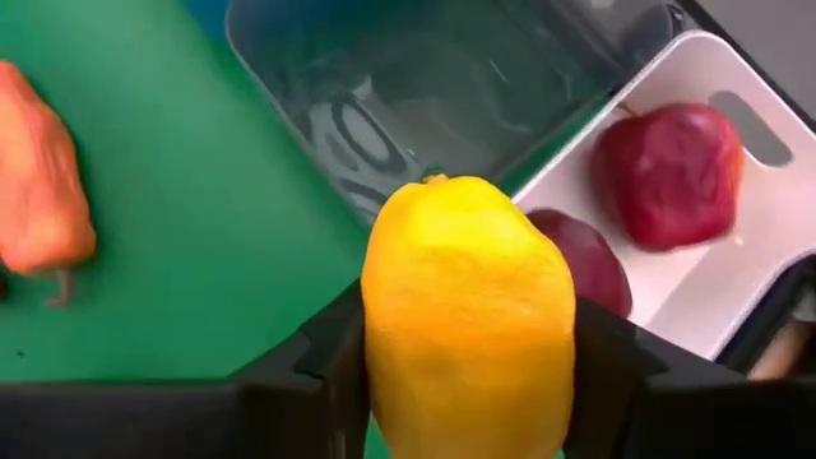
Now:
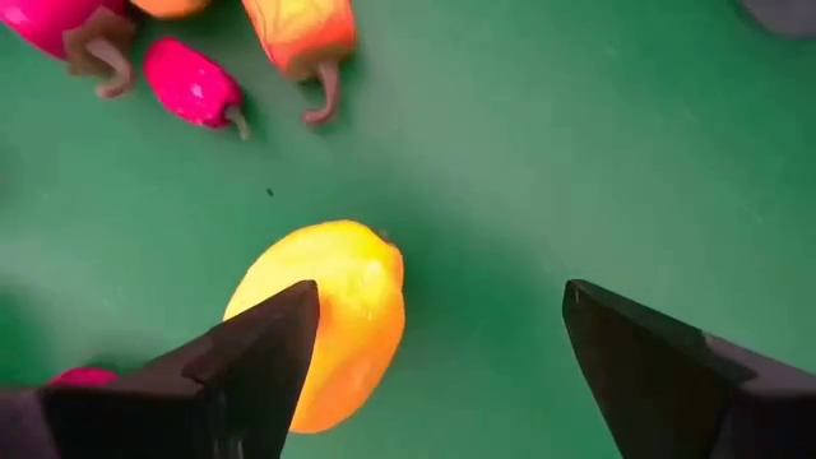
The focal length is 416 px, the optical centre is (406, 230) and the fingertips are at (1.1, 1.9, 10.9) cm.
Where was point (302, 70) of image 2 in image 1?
[41, 273]
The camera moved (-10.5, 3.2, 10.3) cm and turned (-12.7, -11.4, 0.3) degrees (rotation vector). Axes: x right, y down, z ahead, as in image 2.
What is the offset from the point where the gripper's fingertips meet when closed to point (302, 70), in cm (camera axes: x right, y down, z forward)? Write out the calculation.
Match in image 1: (41, 273)
Lens distortion: small
Corrected for the turn = (41, 273) rotated by (12.7, 11.4, -0.3) degrees = (167, 182)
Disparity in x = 167 - 302 = -135 px
Pixels from centre = 167 - 406 = -239 px
Depth = (focal length * move right - pixels from centre * move ahead) / disparity = (416 * (-10.5) - (-239) * 10.3) / (-135) = (-4368 - (-2461.7)) / (-135) = -1906.3 / (-135) = 14.1 cm
Right of the camera = (x - centre x) * depth / focal length = (302 - 406) * 14.1 / 416 = -3.5 cm
Down from the camera = (y - centre y) * depth / focal length = (70 - 230) * 14.1 / 416 = -5.4 cm
From the fingertips = (right, down, depth) - fingertips = (-3.5, -5.4, 14.1) - (1.1, 1.9, 10.9) = (-4.6, -7.3, 3.2) cm
Between the fingers? no
